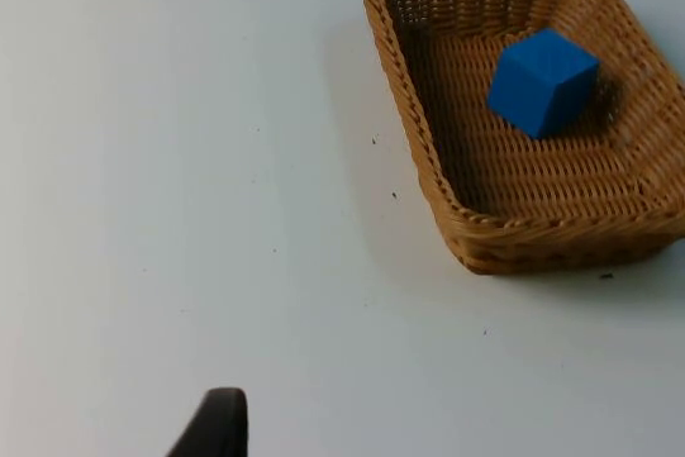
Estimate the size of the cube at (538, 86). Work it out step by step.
True size ≈ 6.7 cm
Endpoints: (514, 125), (567, 41)
Apparent size = √((567 - 514)² + (125 - 41)²) = 99 px
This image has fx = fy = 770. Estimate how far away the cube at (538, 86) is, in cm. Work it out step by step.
Depth = focal length · true size / apparent size = 770 · 6.7 / 99 = 52.1 cm
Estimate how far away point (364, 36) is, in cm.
66.2
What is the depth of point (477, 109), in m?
0.585
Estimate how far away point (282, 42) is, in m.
0.651
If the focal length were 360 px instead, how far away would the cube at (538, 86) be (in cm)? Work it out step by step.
Depth = focal length · true size / apparent size = 360 · 6.7 / 99 = 24.4 cm
